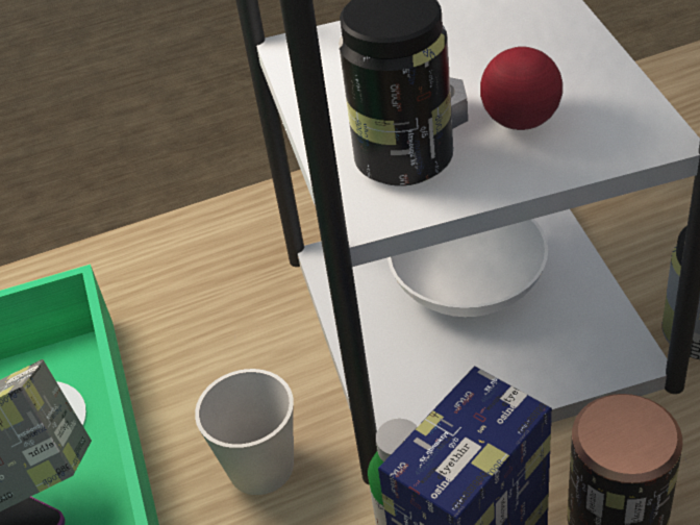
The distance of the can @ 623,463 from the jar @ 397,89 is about 287mm.
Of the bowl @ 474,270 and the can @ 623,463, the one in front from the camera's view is the can.
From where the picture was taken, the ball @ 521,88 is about 710mm away.
